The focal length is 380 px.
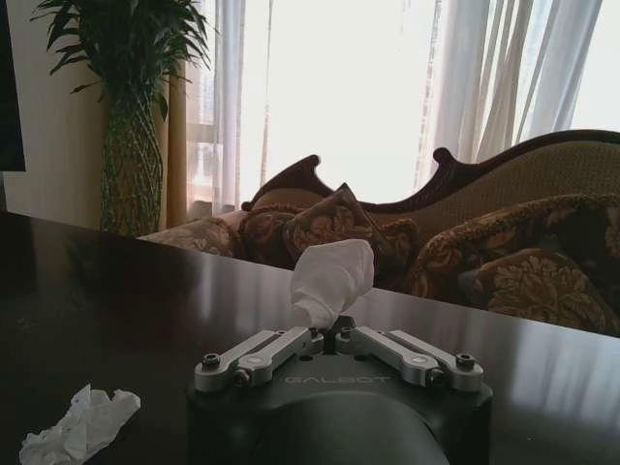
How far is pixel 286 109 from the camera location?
2334mm

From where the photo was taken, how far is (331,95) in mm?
2222

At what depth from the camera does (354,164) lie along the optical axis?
226.1 centimetres

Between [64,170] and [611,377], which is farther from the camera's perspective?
[64,170]

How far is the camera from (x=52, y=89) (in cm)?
228.2

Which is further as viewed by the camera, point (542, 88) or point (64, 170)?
point (64, 170)

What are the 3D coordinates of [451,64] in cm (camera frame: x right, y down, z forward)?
(76.7, -88.7, 197.2)

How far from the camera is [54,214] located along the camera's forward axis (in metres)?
2.369

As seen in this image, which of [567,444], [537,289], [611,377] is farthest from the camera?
[537,289]

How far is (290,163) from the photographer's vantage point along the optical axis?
237.6 centimetres

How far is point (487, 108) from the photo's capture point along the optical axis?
1975 millimetres

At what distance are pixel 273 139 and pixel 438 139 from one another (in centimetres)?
99.1

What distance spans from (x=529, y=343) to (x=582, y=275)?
96.3 cm

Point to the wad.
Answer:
(331, 279)

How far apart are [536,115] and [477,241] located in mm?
1062

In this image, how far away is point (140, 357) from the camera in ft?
0.889

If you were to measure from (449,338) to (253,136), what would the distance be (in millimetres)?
2287

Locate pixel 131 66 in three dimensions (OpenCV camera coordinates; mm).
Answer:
(-817, -785, 1764)
